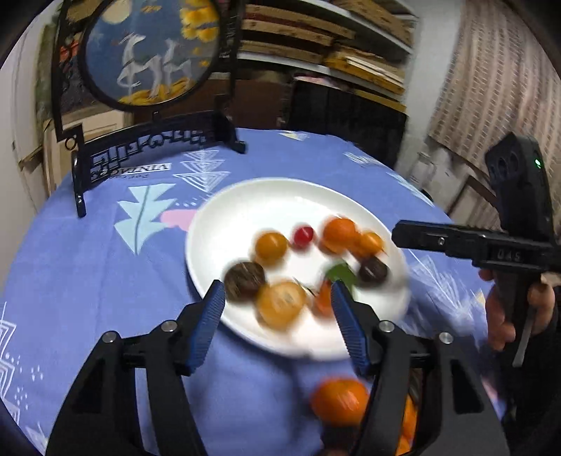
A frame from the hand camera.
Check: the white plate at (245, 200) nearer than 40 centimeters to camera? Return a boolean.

true

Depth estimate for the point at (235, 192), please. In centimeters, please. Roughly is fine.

28 centimeters from the camera.

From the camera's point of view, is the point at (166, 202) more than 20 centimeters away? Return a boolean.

true

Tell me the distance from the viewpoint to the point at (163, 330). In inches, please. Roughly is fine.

About 3 inches.

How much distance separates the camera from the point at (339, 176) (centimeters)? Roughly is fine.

It's 46 centimeters away.

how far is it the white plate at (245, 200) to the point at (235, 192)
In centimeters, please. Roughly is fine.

They're about 2 centimeters apart.

